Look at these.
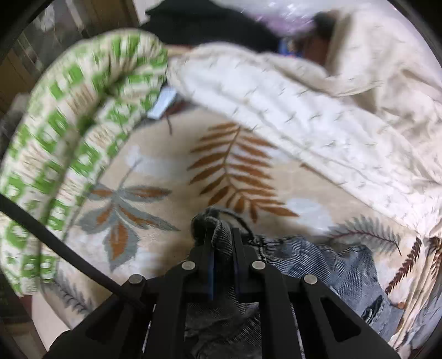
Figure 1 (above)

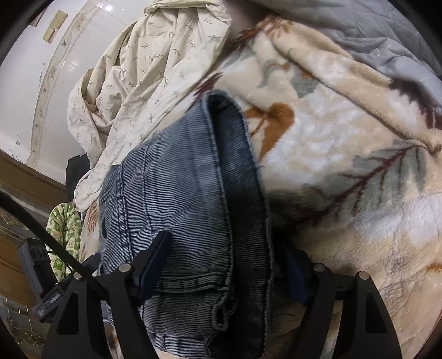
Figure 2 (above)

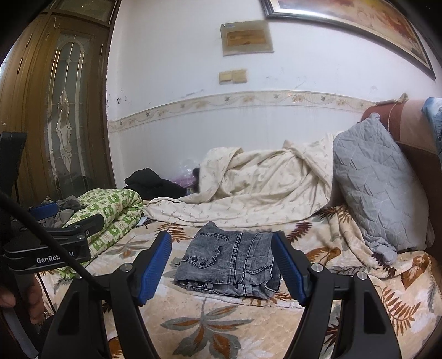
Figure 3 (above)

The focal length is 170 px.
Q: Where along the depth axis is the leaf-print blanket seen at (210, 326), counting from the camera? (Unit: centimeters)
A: Its depth is about 24.5 cm.
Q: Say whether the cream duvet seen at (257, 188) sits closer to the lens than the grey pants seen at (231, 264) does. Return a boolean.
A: False
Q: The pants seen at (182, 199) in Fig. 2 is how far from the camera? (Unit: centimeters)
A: 11.7 cm, roughly.
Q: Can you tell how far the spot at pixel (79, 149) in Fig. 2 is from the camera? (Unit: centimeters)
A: Roughly 80.9 cm.
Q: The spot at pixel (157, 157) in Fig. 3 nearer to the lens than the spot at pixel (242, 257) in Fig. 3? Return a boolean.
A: False
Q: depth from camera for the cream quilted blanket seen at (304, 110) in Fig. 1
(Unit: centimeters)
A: I'd estimate 23.9 cm.
